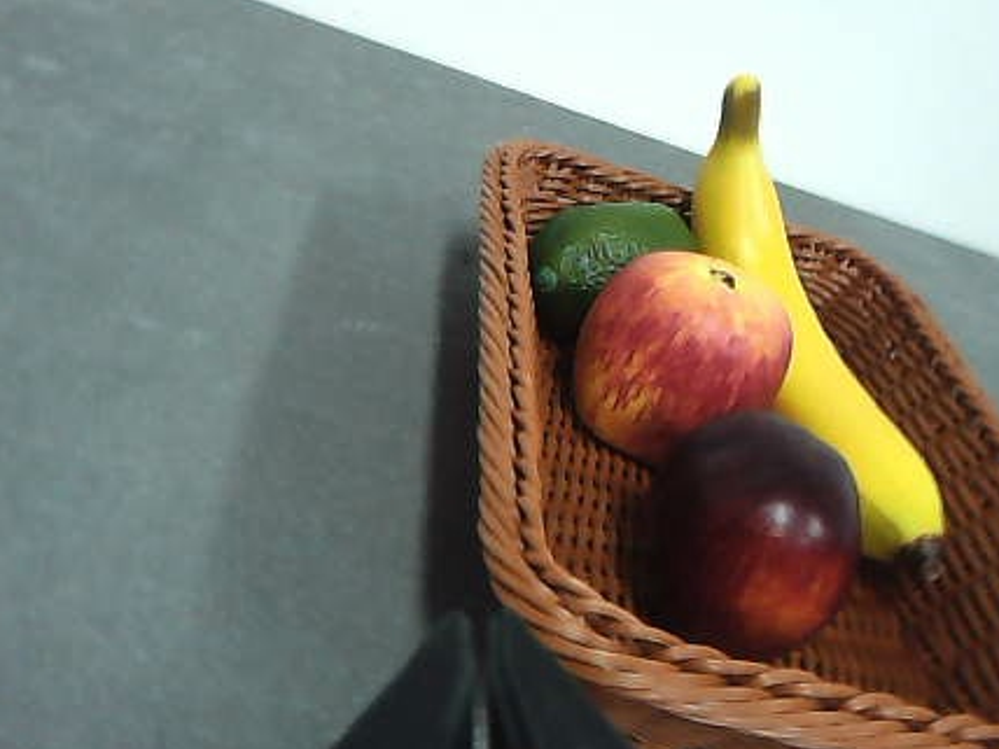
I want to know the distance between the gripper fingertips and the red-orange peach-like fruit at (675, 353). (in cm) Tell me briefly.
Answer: 22 cm in a straight line.
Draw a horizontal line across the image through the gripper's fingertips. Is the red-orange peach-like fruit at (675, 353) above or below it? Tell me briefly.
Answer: In the image, the red-orange peach-like fruit at (675, 353) is above the gripper's fingertips.
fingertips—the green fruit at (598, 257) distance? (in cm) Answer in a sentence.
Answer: Distance is 28 cm.
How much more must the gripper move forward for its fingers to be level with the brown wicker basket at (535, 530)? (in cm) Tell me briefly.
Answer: About 10 cm along the axis.
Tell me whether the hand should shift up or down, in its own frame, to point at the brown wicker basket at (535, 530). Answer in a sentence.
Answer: For pointing at the brown wicker basket at (535, 530), the required vertical shift in the gripper's own frame is down.
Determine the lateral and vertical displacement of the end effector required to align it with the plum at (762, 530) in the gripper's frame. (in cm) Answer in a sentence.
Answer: Aligning the claw with the plum at (762, 530) in the end effector's frame takes 7 cm to the right and 6 cm down.
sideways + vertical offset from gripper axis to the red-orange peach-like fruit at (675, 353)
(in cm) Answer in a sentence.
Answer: It's 6 cm to the right and 4 cm down in the gripper's frame.
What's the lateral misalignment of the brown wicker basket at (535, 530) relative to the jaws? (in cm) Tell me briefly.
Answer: Roughly 1 cm to the right.
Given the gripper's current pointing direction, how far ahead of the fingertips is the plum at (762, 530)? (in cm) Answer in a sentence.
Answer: That'd be 14 cm.
